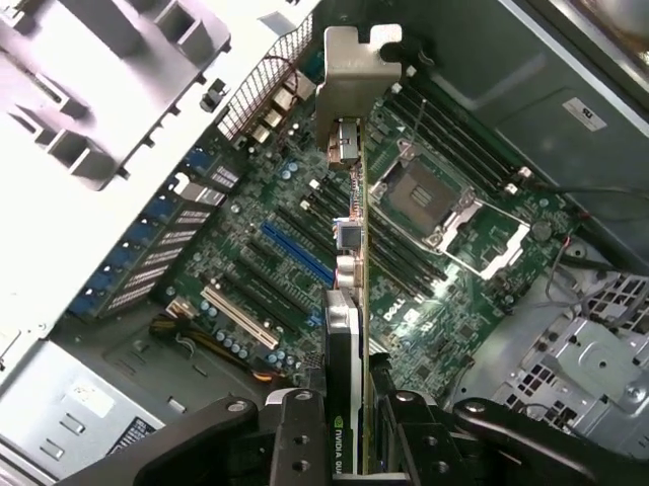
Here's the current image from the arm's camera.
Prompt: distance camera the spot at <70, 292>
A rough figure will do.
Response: About 23 centimetres

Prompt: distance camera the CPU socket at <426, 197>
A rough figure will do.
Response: About 39 centimetres

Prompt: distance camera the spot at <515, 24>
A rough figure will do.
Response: About 24 centimetres

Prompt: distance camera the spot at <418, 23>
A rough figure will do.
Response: About 32 centimetres

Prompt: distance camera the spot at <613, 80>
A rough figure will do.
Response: About 24 centimetres

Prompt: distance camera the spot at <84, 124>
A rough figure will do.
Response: About 38 centimetres

